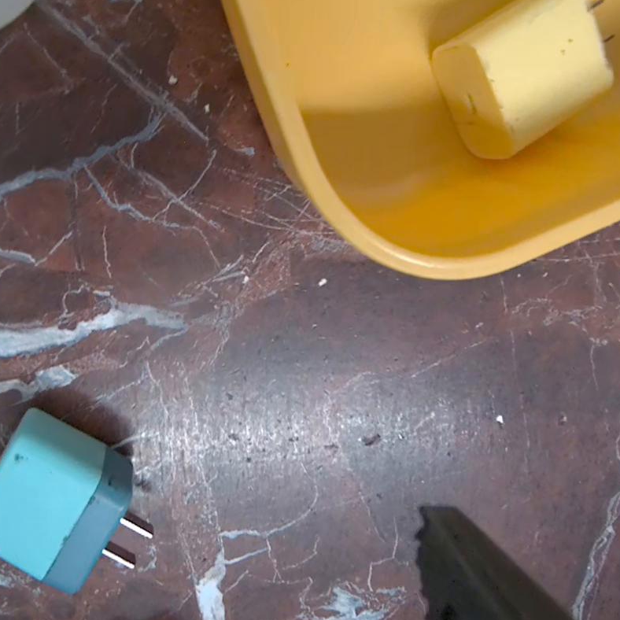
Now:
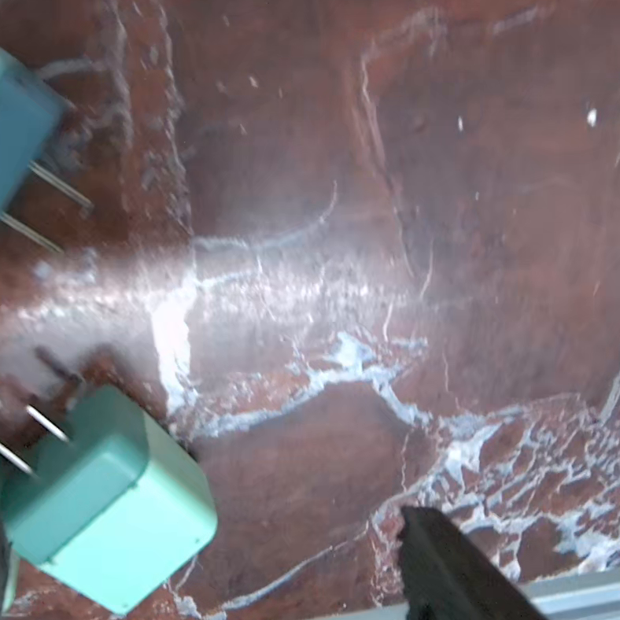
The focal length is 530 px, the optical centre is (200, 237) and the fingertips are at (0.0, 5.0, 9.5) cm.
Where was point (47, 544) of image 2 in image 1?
out of view
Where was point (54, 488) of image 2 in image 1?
out of view
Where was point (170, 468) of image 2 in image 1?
out of view
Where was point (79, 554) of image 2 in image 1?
out of view
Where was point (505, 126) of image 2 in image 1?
[434, 433]
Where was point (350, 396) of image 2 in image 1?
out of view
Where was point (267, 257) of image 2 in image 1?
[273, 540]
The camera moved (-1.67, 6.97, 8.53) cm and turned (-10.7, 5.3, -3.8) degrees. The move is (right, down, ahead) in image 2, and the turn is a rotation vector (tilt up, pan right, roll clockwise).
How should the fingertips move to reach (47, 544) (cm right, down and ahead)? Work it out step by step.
Same point in image 1: out of view, so can't triangulate
Depth by eye ≈ 13.4 cm
Right of the camera ≈ -3.9 cm
Down from the camera ≈ 7.3 cm
Offset = (right, down, depth) − fingertips = (-3.9, 7.3, 13.4) − (0.0, 5.0, 9.5) = (-3.9, 2.3, 3.9) cm
Between the fingers? no
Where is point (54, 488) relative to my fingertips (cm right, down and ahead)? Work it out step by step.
Same point in image 1: out of view, so can't triangulate
Depth by eye ≈ 13.1 cm
Right of the camera ≈ -3.6 cm
Down from the camera ≈ 5.8 cm
Offset = (right, down, depth) − fingertips = (-3.6, 5.8, 13.1) − (0.0, 5.0, 9.5) = (-3.6, 0.8, 3.6) cm
Between the fingers? no
